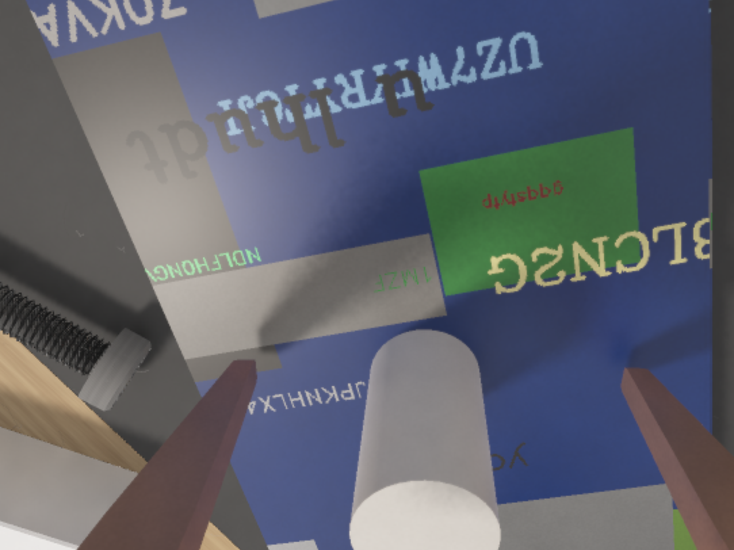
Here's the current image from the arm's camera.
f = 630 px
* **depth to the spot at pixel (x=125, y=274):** 18.3 cm
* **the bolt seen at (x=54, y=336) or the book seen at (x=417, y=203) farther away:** the bolt
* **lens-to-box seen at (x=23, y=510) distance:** 19.1 cm
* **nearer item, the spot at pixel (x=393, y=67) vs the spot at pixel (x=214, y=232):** the spot at pixel (x=393, y=67)
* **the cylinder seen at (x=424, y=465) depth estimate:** 11.8 cm
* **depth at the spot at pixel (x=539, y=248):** 14.9 cm
